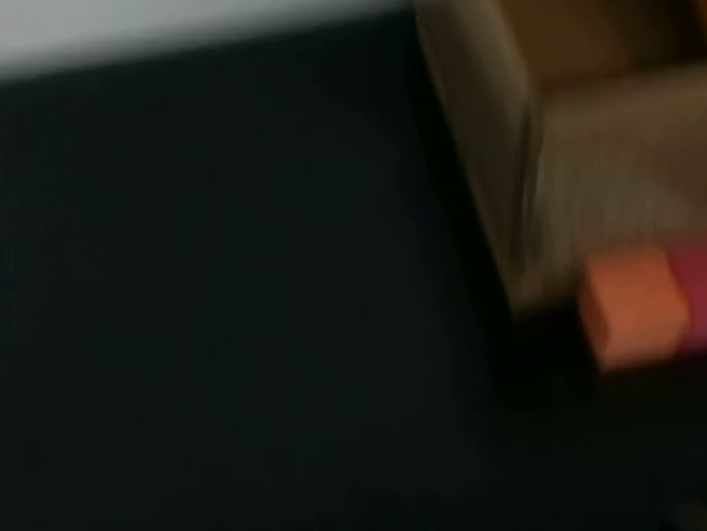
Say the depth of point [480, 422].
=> 18.1 inches
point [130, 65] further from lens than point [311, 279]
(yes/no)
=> yes
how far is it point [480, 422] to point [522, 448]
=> 0.9 inches
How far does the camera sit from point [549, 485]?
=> 17.3 inches
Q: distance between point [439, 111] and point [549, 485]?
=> 8.9 inches
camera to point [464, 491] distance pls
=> 17.4 inches
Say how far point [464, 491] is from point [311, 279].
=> 5.3 inches
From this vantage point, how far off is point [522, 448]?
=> 17.8 inches
